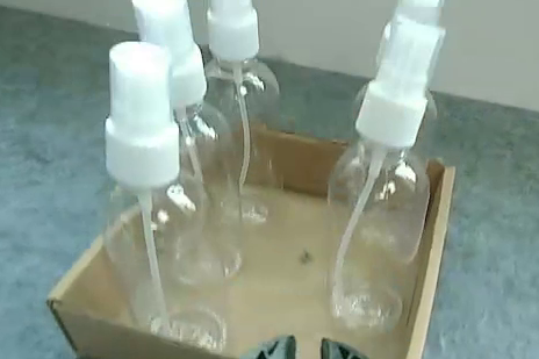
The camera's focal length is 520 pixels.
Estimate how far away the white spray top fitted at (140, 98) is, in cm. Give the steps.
True size ≈ 4.4 cm
Endpoints: (139, 41), (143, 188)
Size in the image = √((143 - 139)² + (188 - 41)²) = 147 px
Distance from the camera = focal length · true size / size in the image = 520 · 4.4 / 147 = 15.6 cm
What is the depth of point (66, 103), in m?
0.389
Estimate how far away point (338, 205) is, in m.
0.221
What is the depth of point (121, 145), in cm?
16.2
